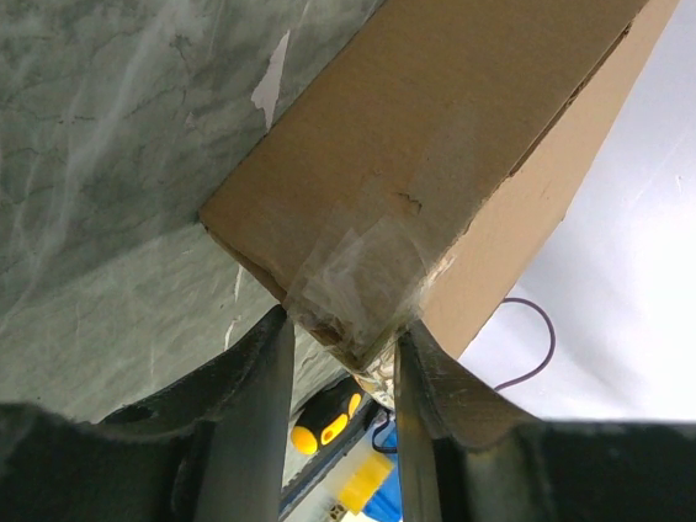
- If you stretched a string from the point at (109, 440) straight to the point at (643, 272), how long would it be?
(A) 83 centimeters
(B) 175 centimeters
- A
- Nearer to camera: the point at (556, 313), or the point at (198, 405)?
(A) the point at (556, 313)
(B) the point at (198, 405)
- B
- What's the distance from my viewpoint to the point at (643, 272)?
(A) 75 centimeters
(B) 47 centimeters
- A
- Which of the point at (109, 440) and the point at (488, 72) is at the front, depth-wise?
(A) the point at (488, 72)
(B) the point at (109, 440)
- B
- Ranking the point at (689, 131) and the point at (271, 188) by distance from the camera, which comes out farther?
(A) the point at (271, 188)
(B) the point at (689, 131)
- B
